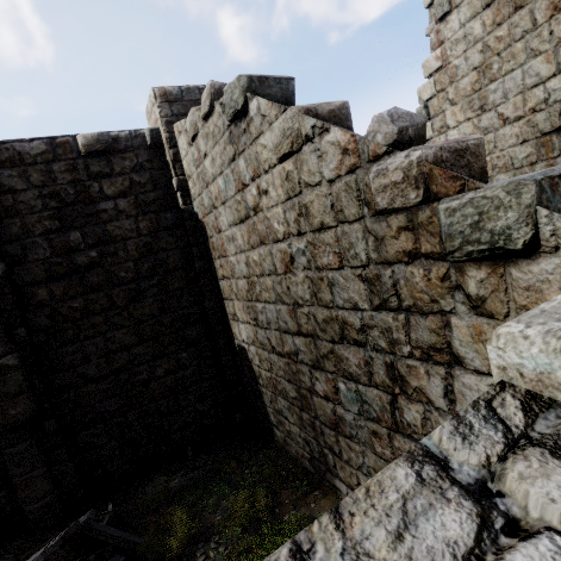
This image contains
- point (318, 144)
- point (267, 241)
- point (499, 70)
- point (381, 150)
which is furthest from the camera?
point (499, 70)

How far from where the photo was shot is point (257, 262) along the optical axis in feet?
21.2

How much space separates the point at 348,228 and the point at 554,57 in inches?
203

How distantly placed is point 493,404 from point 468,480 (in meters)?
0.33

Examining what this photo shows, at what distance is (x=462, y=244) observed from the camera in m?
2.73

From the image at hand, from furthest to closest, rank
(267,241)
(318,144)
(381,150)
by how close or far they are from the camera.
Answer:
1. (267,241)
2. (318,144)
3. (381,150)

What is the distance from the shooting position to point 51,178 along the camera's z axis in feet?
27.9

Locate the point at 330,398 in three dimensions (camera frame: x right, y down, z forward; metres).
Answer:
(0.72, 1.68, 5.28)

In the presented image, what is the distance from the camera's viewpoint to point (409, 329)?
3551mm

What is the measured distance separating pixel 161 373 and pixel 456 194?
26.8ft

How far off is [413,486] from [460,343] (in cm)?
234

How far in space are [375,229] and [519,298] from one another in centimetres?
148

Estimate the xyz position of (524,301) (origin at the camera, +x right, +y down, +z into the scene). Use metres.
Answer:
(1.67, 0.15, 2.49)

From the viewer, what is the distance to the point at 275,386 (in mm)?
7270

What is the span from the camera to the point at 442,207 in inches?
111

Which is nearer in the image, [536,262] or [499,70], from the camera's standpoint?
[536,262]

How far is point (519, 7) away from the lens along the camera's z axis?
21.1ft

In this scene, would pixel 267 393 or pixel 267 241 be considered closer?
pixel 267 241

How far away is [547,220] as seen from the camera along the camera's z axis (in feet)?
7.43

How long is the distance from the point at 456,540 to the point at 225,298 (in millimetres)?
8111

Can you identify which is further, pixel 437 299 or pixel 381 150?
pixel 381 150

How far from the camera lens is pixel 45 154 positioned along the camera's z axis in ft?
27.9

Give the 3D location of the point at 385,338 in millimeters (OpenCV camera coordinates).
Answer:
(1107, 616, 3901)
